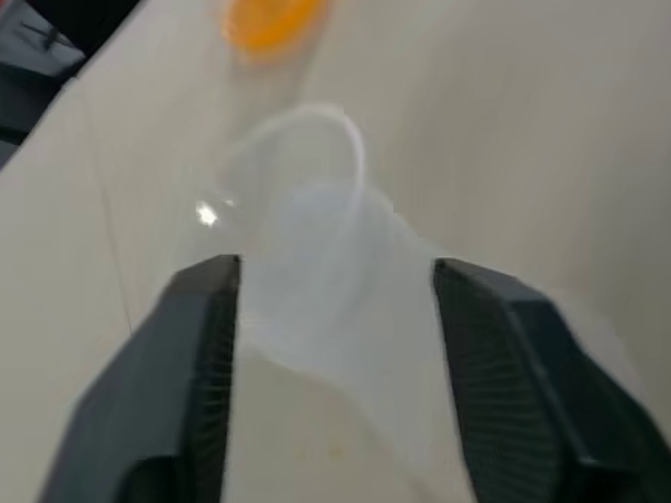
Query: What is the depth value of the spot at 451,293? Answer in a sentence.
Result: The estimated depth of the spot at 451,293 from the camera is 3.7 in.
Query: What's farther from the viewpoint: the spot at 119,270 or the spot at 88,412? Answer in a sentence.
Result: Depth comparison of the spot at 119,270 and the spot at 88,412: the farther is the spot at 119,270.
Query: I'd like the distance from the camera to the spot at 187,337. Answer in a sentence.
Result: The distance between the camera and the spot at 187,337 comes out to 2.7 in.
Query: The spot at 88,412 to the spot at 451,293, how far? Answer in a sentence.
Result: Measured in 3D, the distance from the spot at 88,412 to the spot at 451,293 is 2.2 in.
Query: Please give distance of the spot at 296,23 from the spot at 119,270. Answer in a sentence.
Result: The Euclidean distance from the spot at 296,23 to the spot at 119,270 measures 8.5 in.
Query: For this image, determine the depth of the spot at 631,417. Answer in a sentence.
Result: The spot at 631,417 lies at roughly 2.7 in from the camera.
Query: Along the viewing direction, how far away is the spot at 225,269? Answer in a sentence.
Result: Looking through the camera, the spot at 225,269 is about 3.4 in away.
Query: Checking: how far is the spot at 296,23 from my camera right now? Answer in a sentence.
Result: From where the picture was taken, the spot at 296,23 is about 16.5 in away.
